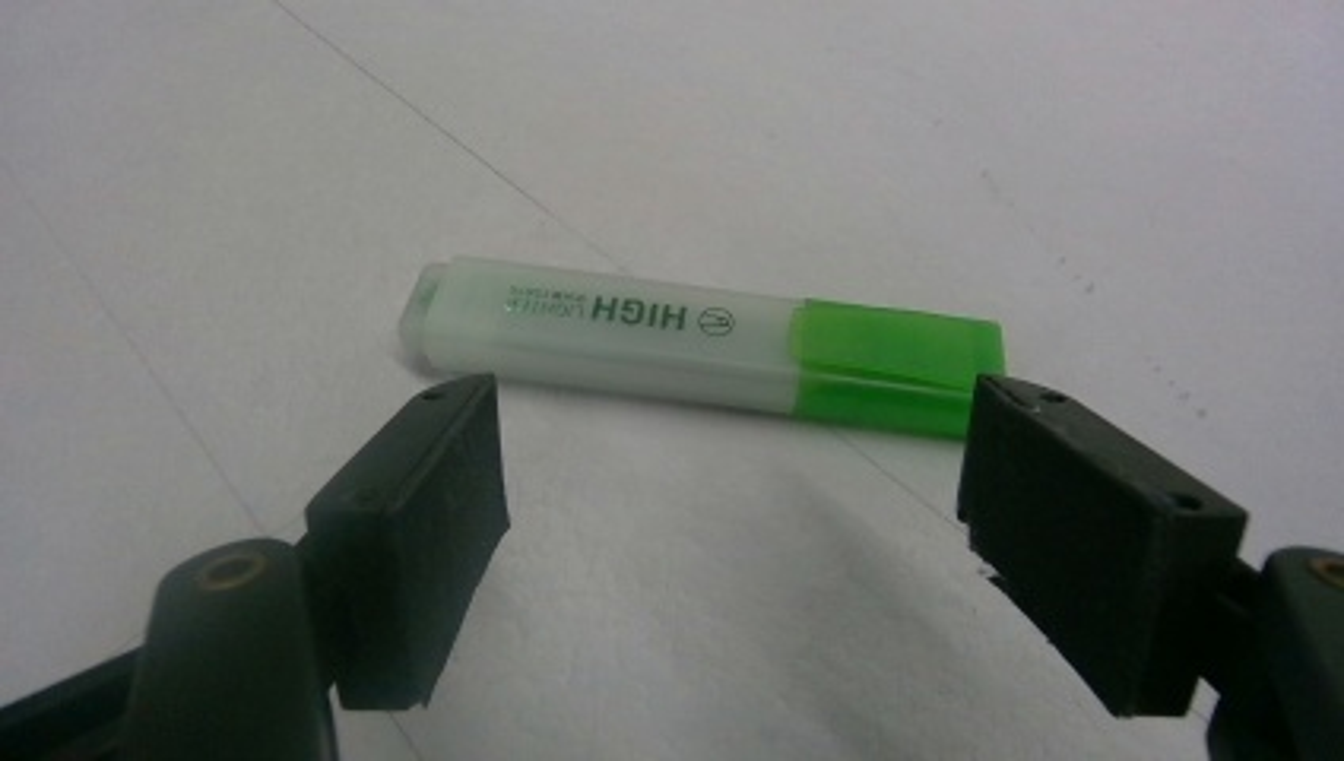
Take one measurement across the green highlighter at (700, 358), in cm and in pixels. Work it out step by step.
Actual span: about 2.2 cm
Opposite edges: (695, 400), (709, 289)
Span in pixels = sqrt((709 - 695)^2 + (400 - 289)^2) = 112 px
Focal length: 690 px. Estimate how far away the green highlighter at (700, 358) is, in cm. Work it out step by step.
Distance = focal length * actual span / span in pixels = 690 * 2.2 / 112 = 13.6 cm
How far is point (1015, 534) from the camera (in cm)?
8.7
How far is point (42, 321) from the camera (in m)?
0.157
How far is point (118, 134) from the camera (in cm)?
19.2
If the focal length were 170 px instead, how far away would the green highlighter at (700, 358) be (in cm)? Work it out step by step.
Distance = focal length * actual span / span in pixels = 170 * 2.2 / 112 = 3.3 cm
